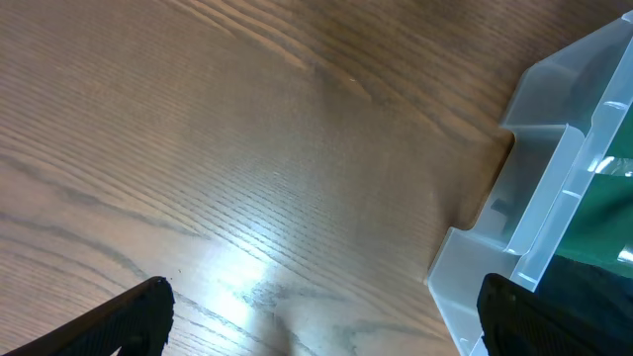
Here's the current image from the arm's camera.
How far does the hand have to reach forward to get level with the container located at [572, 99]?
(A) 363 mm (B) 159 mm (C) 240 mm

B

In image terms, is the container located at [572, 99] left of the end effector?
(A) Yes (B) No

B

